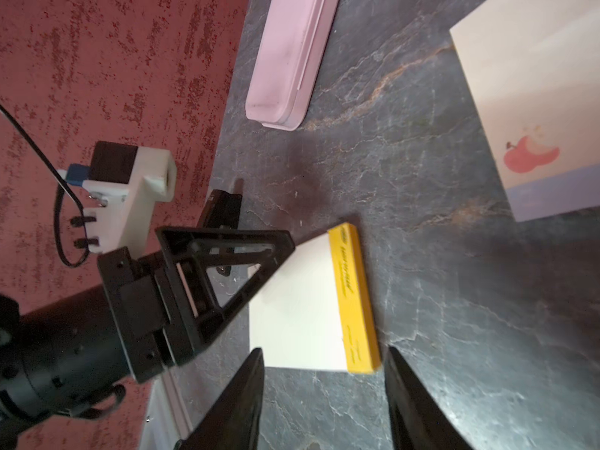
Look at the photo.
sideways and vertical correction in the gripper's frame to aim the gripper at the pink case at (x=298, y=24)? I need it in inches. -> left by 0.9 inches; up by 5.3 inches
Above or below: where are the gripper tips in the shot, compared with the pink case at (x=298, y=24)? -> below
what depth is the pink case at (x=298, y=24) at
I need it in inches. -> approximately 9.2 inches
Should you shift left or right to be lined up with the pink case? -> left
